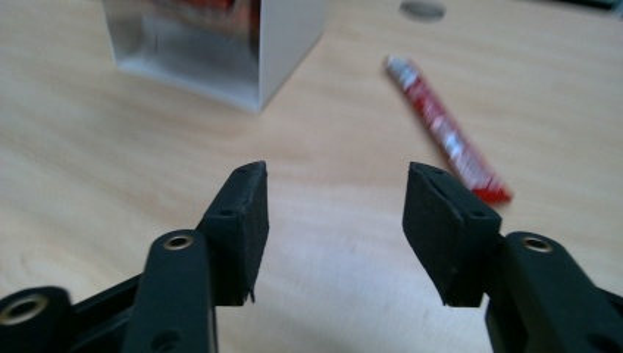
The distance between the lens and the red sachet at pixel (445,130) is 0.215m.
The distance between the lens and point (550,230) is 0.183m.
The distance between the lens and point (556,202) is 0.195m.
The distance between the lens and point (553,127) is 0.238m.
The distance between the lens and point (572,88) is 0.268m.
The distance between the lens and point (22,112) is 0.229m.
